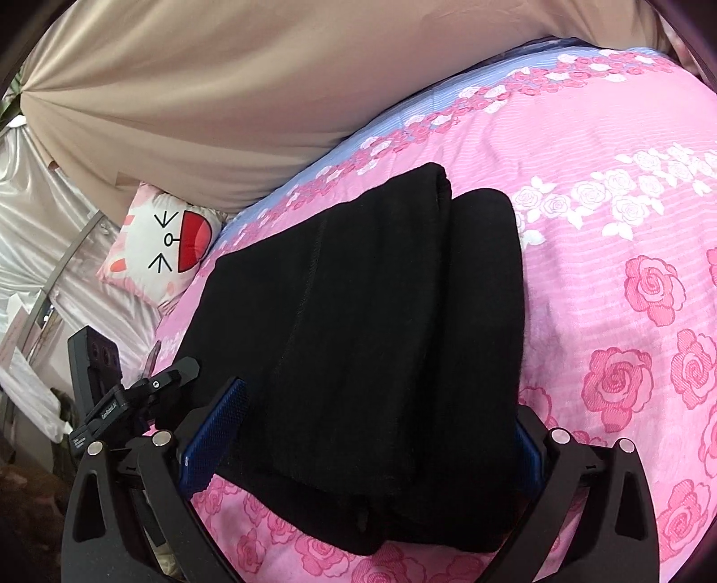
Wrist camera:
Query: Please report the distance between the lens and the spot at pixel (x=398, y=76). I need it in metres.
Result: About 0.343 metres from the camera.
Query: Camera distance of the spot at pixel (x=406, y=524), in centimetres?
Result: Estimated at 7.3 centimetres.
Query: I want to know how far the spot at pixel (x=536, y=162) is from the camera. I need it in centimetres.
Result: 16.0 centimetres.
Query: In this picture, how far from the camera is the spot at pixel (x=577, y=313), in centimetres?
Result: Maybe 9.5 centimetres.
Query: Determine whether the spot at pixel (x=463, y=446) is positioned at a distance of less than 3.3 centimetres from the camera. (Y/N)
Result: N.
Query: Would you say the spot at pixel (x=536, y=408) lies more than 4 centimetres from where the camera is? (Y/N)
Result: Y.
